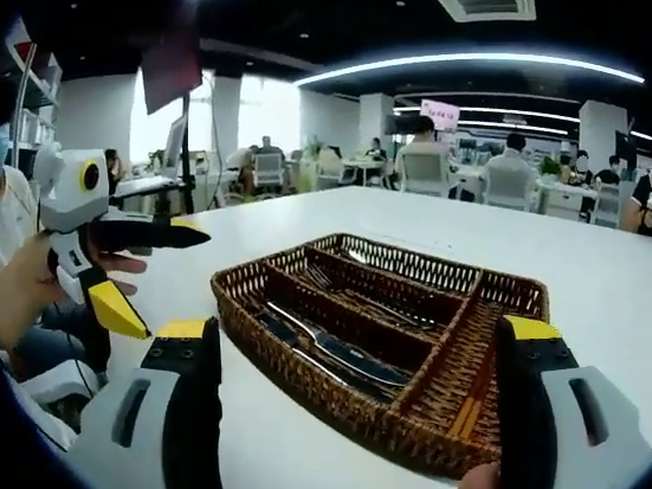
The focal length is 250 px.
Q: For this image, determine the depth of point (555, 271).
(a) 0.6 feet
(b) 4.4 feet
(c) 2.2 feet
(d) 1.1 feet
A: (d)
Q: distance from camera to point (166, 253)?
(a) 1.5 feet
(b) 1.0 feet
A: (a)
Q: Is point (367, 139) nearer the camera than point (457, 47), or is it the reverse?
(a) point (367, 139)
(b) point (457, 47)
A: (b)
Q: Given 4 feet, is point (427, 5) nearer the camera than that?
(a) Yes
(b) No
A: (b)
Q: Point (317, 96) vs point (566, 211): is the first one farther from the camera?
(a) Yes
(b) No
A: (a)
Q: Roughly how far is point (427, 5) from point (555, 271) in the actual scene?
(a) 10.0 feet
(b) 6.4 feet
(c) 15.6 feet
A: (a)
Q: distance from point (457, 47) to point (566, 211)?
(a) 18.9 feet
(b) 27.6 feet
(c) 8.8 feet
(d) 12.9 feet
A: (c)
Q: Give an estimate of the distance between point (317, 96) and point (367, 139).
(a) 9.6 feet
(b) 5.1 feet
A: (b)
